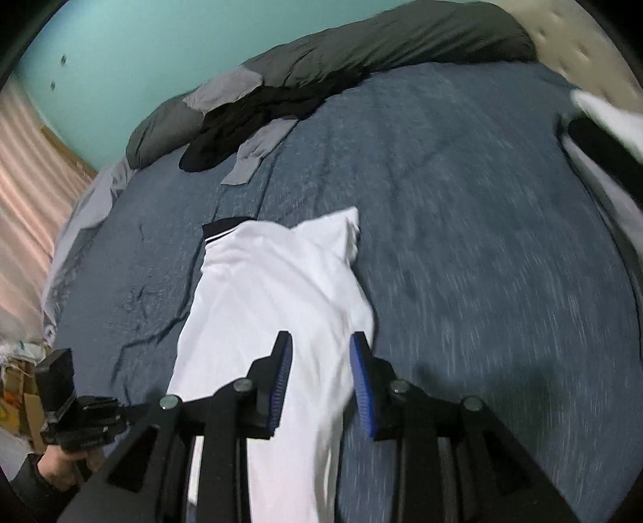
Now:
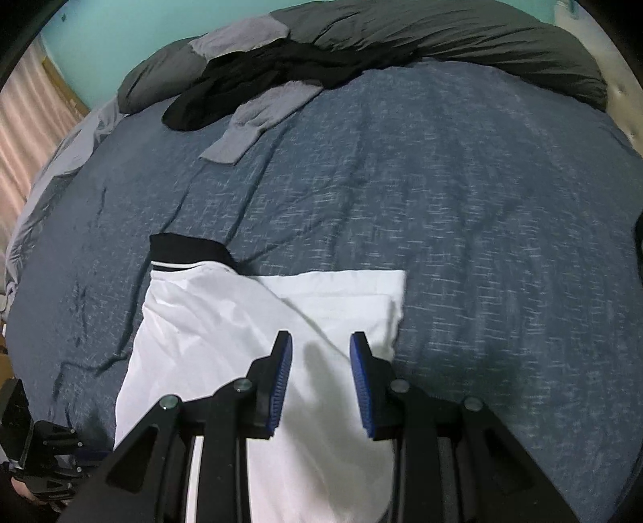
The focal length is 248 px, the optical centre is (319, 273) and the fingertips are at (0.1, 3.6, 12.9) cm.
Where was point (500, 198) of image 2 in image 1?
[420, 155]
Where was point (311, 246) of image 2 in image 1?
[303, 211]
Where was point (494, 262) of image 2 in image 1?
[416, 190]
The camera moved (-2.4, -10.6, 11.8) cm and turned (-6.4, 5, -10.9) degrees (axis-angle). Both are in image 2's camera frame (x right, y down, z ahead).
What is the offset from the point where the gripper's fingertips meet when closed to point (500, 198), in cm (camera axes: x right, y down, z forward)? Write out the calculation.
Same point in image 1: (420, 155)
Lens distortion: too large to triangulate
Depth ≈ 18.9 cm
Right of the camera ≈ 17.9 cm
Down from the camera ≈ -7.5 cm
From the fingertips = (right, down, depth) − fingertips = (17.9, -7.5, 18.9) − (0.1, 3.6, 12.9) = (17.8, -11.1, 6.0) cm
Between the fingers? no
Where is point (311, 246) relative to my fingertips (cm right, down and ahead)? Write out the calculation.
Same point in image 1: (303, 211)
Lens distortion: small
With the camera's turn undone = (303, 211) rotated by (6.4, -5, 10.9) degrees = (296, 176)
Disparity in y = 176 − 246 = -70 px
Pixels from centre = 176 − 273 = -97 px
Depth = (focal length × move down − pixels from centre × move ahead) ÷ disparity = (248 × (-10.6) − (-97) × 11.8) ÷ (-70) = (-2628.8 − (-1144.6)) ÷ (-70) = -1484.2 ÷ (-70) = 21.2 cm
Right of the camera = (x − centre x) × depth ÷ focal length = (311 − 319) × 21.2 ÷ 248 = -0.7 cm
Down from the camera = (y − centre y) × depth ÷ focal length = (246 − 273) × 21.2 ÷ 248 = -2.3 cm
From the fingertips = (right, down, depth) − fingertips = (-0.7, -2.3, 21.2) − (0.1, 3.6, 12.9) = (-0.8, -5.9, 8.3) cm
Between the fingers? no
